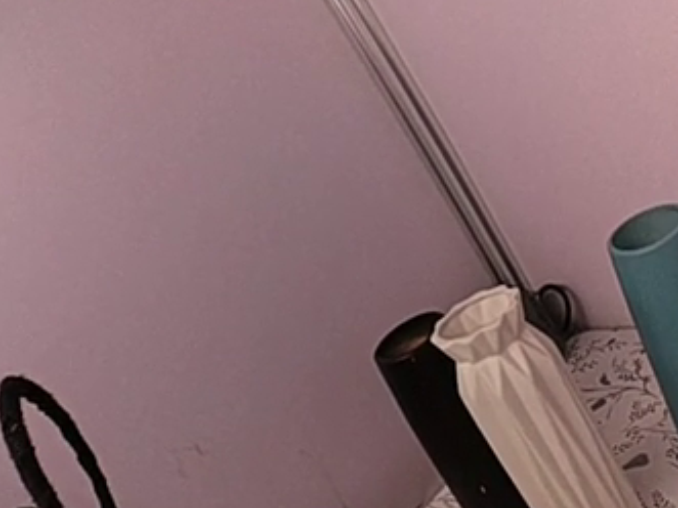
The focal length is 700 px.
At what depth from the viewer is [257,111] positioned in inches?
29.98

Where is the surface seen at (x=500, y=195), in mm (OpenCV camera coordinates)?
(196, -72, 835)

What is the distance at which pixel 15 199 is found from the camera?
626 mm

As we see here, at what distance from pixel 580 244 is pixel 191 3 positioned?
520 millimetres

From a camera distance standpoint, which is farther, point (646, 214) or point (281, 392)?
point (281, 392)

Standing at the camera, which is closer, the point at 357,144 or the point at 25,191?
the point at 25,191

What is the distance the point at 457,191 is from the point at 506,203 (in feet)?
0.214

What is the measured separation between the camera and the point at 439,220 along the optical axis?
871 millimetres

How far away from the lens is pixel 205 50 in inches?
28.99

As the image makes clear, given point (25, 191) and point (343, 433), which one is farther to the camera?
point (343, 433)

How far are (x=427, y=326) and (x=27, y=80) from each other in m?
0.456

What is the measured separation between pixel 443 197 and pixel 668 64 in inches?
14.27

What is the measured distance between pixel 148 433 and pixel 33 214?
0.791 ft

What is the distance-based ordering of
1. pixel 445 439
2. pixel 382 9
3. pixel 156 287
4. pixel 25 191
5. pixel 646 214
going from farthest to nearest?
1. pixel 382 9
2. pixel 156 287
3. pixel 25 191
4. pixel 445 439
5. pixel 646 214

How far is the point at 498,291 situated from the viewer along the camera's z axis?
49.3 cm

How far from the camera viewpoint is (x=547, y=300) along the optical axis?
855 mm

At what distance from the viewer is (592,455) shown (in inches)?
18.79

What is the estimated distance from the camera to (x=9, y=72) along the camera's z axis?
2.070ft

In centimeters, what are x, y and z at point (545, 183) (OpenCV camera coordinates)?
(23.3, -8.3, 76.8)

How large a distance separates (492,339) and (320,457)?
0.367 meters

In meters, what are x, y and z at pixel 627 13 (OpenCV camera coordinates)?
(0.254, -0.224, 0.572)

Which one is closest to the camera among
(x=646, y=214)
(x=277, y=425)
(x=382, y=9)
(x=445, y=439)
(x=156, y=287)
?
(x=646, y=214)

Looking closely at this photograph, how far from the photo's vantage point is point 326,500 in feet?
2.468
